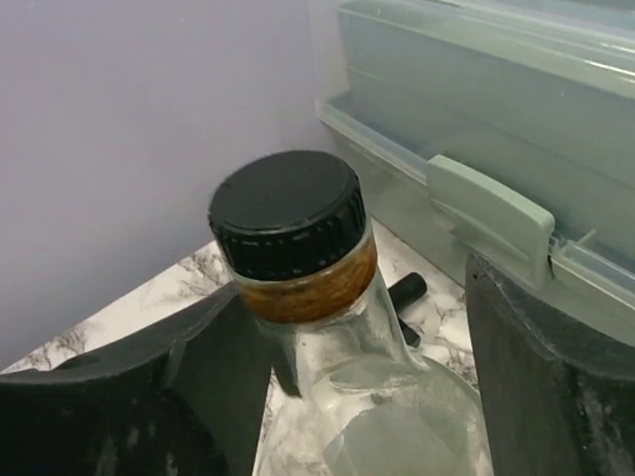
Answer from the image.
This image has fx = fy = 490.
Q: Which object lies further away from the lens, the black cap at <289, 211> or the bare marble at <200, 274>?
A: bare marble
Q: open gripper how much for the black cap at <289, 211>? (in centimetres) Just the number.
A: 2.6
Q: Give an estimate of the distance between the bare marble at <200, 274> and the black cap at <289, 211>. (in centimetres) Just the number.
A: 40.3
